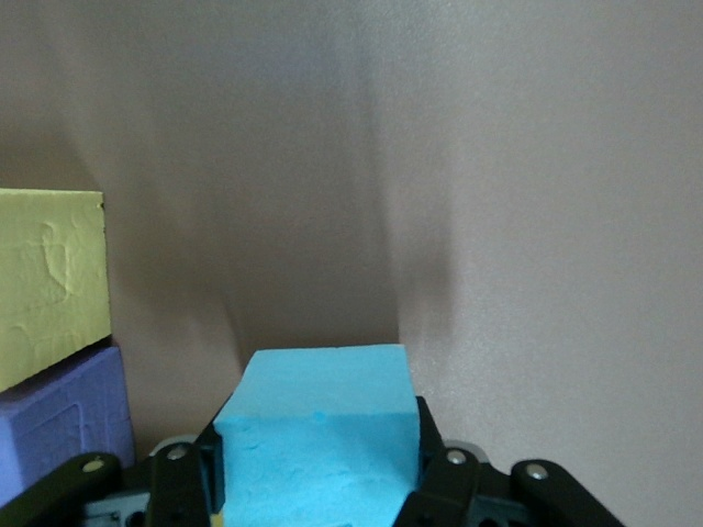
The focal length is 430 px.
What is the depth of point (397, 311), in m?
0.181
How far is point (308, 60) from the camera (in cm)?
16.6
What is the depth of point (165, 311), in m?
0.186
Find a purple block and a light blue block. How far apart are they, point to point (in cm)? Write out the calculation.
Purple block: at (67, 412), depth ≈ 15.8 cm
Light blue block: at (319, 425), depth ≈ 12.1 cm
Gap across the image ≈ 9.8 cm
Depth gap = 15.8 - 12.1 = 3.7 cm
Total distance = √(gap across the image² + depth gap²) = √(9.8² + 3.7²) = 10.5 cm
